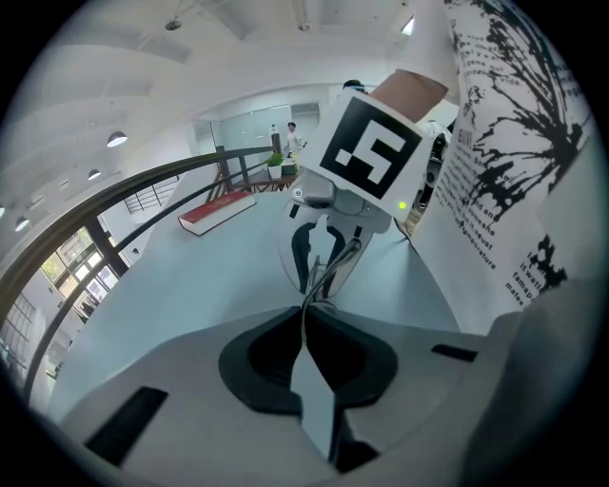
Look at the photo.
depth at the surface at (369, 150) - 3.2 inches.
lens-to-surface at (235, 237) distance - 14.8 inches.
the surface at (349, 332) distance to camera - 2.4 inches.
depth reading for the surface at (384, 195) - 3.6 inches.
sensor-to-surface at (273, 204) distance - 22.0 inches.
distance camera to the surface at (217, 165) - 116.6 inches.
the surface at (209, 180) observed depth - 112.6 inches.
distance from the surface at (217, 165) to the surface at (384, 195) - 156.8 inches.
